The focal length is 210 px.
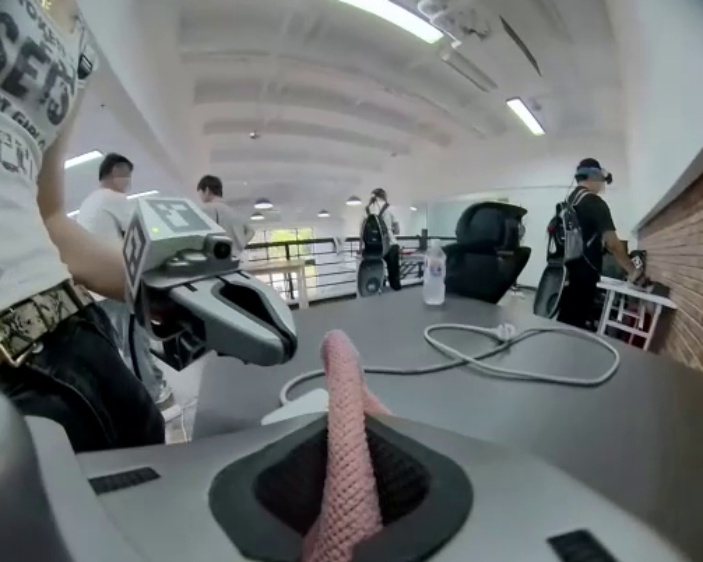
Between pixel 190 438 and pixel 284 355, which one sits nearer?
pixel 284 355

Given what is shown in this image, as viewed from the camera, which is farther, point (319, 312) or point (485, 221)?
point (485, 221)

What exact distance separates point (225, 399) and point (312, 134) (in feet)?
17.237

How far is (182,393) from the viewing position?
0.796ft

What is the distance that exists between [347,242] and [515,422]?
139.74 inches

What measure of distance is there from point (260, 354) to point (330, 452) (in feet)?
0.285

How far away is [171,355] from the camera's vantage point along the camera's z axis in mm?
157

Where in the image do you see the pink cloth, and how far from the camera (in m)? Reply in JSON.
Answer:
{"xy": [343, 411], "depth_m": 0.081}

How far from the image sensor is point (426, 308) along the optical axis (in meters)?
0.620

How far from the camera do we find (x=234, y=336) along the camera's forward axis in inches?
5.14

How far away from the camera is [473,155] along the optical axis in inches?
180.50

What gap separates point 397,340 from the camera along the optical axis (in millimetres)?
419

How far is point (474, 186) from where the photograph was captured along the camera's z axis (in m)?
4.739

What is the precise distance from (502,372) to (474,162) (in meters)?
6.071

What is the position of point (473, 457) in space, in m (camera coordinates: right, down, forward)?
(0.037, 0.052, 0.045)

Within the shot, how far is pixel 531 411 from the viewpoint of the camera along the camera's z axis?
189mm

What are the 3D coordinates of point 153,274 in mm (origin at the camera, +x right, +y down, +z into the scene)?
(-159, -9, 131)
